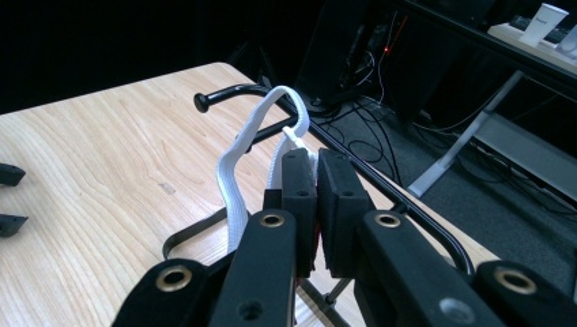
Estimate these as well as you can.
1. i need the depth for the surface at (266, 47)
It's 5 feet away.
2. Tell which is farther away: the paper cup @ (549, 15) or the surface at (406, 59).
The surface at (406, 59) is deeper.
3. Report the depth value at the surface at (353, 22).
It's 5 feet away.
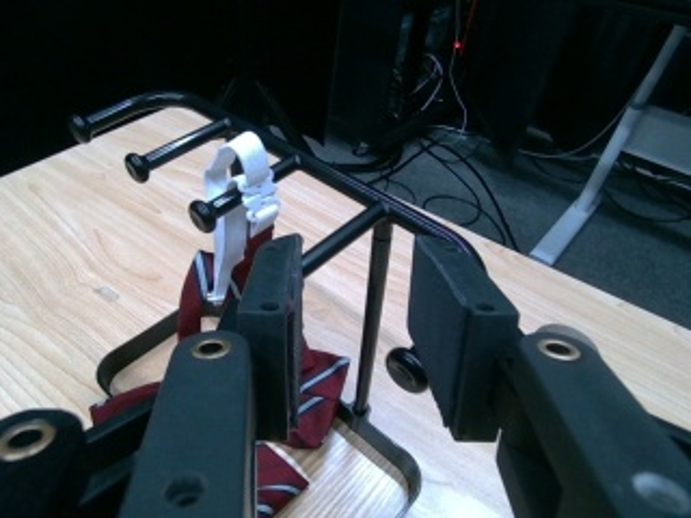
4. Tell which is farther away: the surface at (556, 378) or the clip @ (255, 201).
The clip @ (255, 201) is deeper.
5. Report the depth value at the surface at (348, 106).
It's 5 feet away.
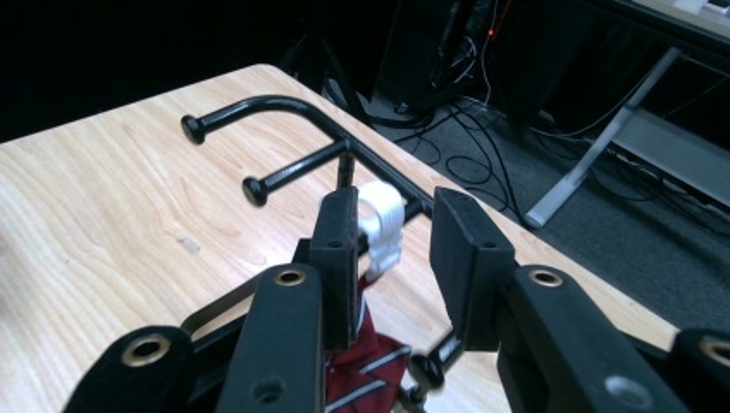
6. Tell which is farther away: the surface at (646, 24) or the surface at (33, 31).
The surface at (646, 24) is deeper.
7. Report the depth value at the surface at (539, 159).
It's 5 feet away.
